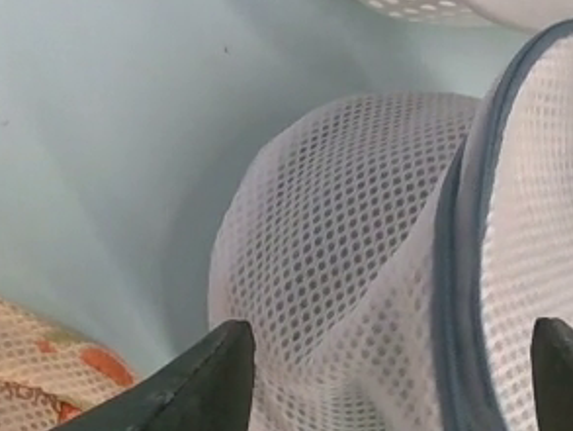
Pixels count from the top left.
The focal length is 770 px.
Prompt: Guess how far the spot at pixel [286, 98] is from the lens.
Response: Around 33.1cm.

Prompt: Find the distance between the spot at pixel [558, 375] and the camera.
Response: Looks like 12.3cm.

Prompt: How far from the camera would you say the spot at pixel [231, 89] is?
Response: I'd estimate 31.8cm.

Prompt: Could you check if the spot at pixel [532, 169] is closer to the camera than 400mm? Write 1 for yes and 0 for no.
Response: 1

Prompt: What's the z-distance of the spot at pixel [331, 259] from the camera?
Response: It's 23.7cm away.

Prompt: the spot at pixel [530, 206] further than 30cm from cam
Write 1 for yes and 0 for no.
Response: 0

